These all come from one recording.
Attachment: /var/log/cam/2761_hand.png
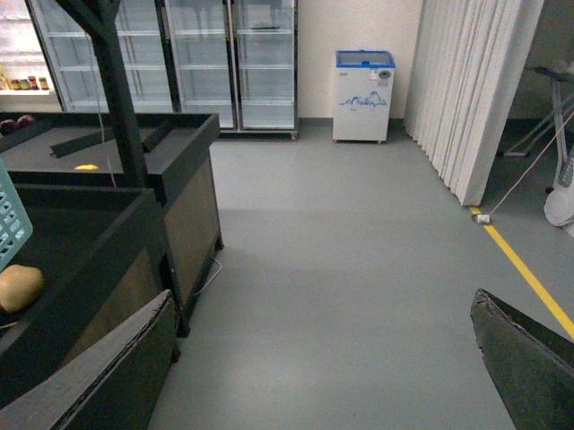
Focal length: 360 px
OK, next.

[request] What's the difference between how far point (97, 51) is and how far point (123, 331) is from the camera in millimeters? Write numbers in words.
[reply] Six hundred ninety-six millimetres
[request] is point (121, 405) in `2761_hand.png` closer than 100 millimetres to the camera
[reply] Yep
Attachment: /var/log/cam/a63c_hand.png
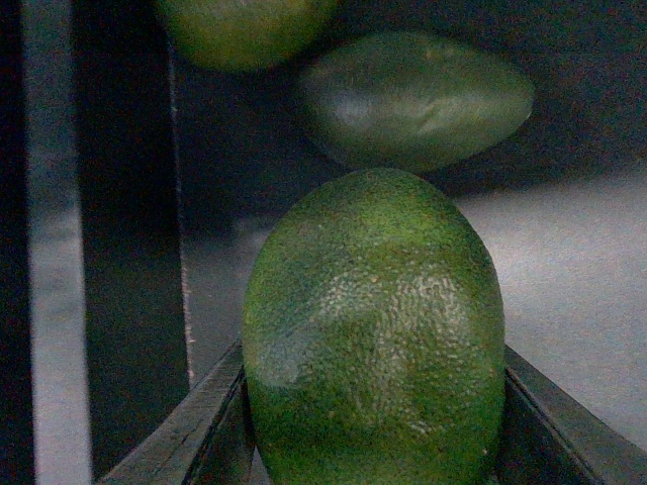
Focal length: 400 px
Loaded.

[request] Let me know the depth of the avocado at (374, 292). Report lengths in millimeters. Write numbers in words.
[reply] Sixty-eight millimetres
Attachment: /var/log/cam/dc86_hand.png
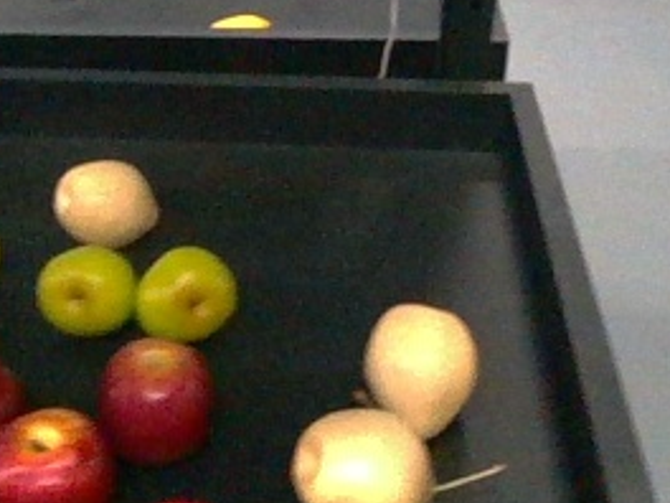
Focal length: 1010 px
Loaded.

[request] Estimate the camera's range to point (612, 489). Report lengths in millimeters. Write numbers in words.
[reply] Five hundred ninety-four millimetres
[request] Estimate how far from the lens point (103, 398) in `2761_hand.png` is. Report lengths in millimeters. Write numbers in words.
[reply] Sixty-seven millimetres
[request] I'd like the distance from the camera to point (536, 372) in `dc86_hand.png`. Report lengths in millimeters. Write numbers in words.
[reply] Seven hundred fifty-one millimetres
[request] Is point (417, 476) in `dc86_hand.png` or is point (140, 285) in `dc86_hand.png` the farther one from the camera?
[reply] Point (140, 285) in `dc86_hand.png`
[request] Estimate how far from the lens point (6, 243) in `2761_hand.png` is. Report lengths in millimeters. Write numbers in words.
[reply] Five hundred seventy-one millimetres
